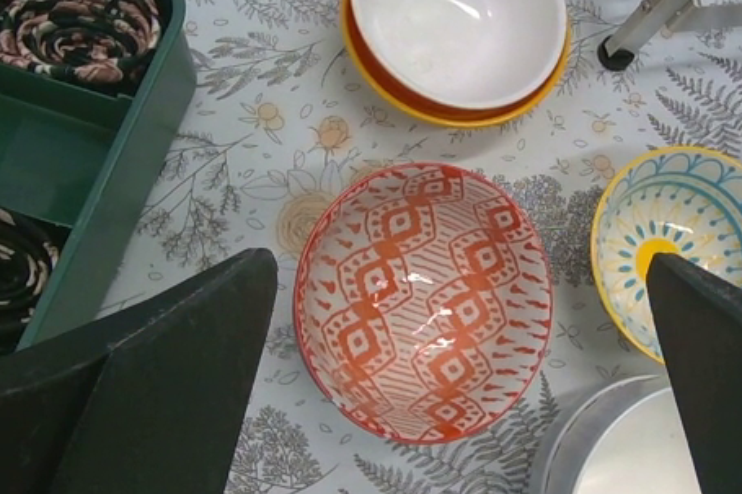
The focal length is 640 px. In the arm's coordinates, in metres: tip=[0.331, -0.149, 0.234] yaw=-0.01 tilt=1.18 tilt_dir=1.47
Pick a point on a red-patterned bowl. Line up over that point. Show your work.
Red-patterned bowl: pixel (423, 321)
Going straight down, the gripper lands at: (386, 323)
Gap right in the image ≈ 0.018 m
Gap up in the image ≈ 0.001 m
Image right, in the arm's axes = (cos(yaw), sin(yaw)) = (cos(-0.01), sin(-0.01)) = (1.000, -0.010)
Image up, in the arm's axes = (-sin(yaw), cos(yaw)) = (0.010, 1.000)
Move = gap right * image right + gap up * image up = 0.018 * (1.000, -0.010) + 0.001 * (0.010, 1.000) = (0.018, 0.001) m
Goal = tip + move = (0.331, -0.149) + (0.018, 0.001) = (0.349, -0.148) m
Length of the move = sqrt(0.018^2 + 0.001^2) = 0.018 m
Lined up to begin with (within 0.02 m)? 0.018 < 0.02, so yes
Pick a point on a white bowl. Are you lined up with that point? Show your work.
White bowl: pixel (644, 493)
Going straight down, the gripper lands at: (386, 323)
Gap right in the image ≈ 0.130 m
Gap up in the image ≈ -0.080 m
Image right, in the arm's axes = (cos(yaw), sin(yaw)) = (cos(-0.01), sin(-0.01)) = (1.000, -0.010)
Image up, in the arm's axes = (-sin(yaw), cos(yaw)) = (0.010, 1.000)
Move = gap right * image right + gap up * image up = 0.130 * (1.000, -0.010) + (-0.080) * (0.010, 1.000) = (0.129, -0.081) m
Goal = tip + move = (0.331, -0.149) + (0.129, -0.081) = (0.460, -0.230) m
Length of the move = sqrt(0.129^2 + (-0.081)^2) = 0.152 m
Lined up (within 0.02 m)? 0.152 >= 0.02, so no
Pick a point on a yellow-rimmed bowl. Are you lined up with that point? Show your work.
Yellow-rimmed bowl: pixel (692, 240)
Going straight down, the gripper lands at: (386, 323)
Gap right in the image ≈ 0.184 m
Gap up in the image ≈ 0.056 m
Image right, in the arm's axes = (cos(yaw), sin(yaw)) = (cos(-0.01), sin(-0.01)) = (1.000, -0.010)
Image up, in the arm's axes = (-sin(yaw), cos(yaw)) = (0.010, 1.000)
Move = gap right * image right + gap up * image up = 0.184 * (1.000, -0.010) + 0.056 * (0.010, 1.000) = (0.185, 0.054) m
Goal = tip + move = (0.331, -0.149) + (0.185, 0.054) = (0.516, -0.095) m
Length of the move = sqrt(0.185^2 + 0.054^2) = 0.193 m
Lined up (within 0.02 m)? 0.193 >= 0.02, so no
